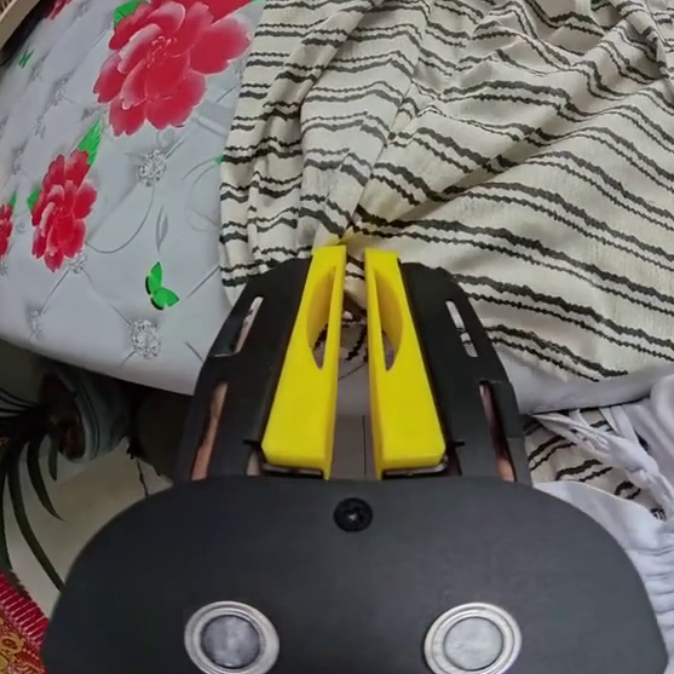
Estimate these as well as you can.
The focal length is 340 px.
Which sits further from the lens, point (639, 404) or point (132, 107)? It's point (132, 107).
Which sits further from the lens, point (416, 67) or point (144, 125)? It's point (144, 125).
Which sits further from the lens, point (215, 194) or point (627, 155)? It's point (215, 194).
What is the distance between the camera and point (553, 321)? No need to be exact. I'd say 19 centimeters.
